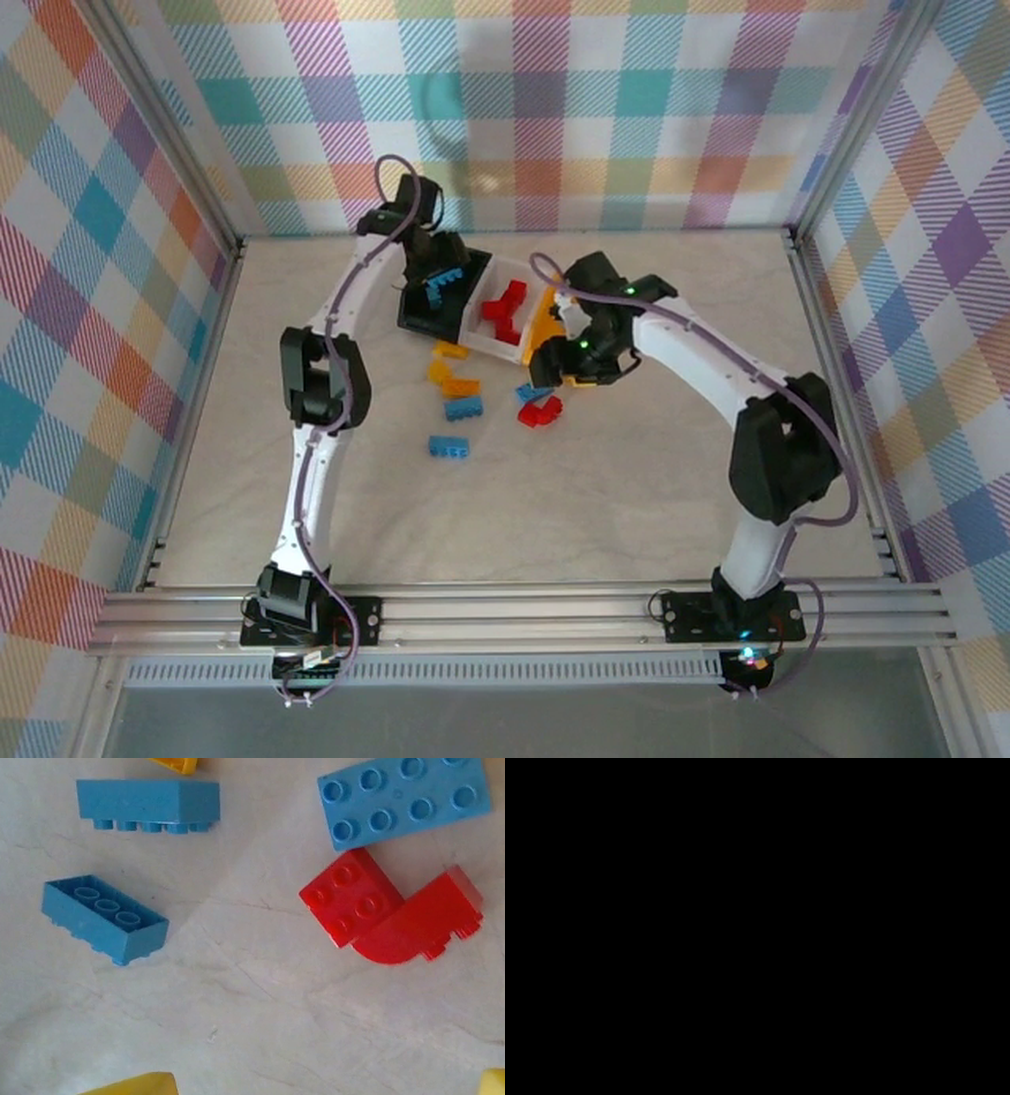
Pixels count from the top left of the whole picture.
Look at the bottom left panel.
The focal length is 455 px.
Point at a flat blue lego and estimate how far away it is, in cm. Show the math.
Position in the image: (404, 786)
Opposite edges: (324, 811), (482, 769)
Apparent size = sqrt((482 - 324)^2 + (811 - 769)^2) = 163 px
Physical size ≈ 6.3 cm
Depth = focal length * physical size / apparent size = 455 * 6.3 / 163 = 17.6 cm
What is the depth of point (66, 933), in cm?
29.8
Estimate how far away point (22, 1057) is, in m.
0.35
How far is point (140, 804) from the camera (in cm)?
20.9
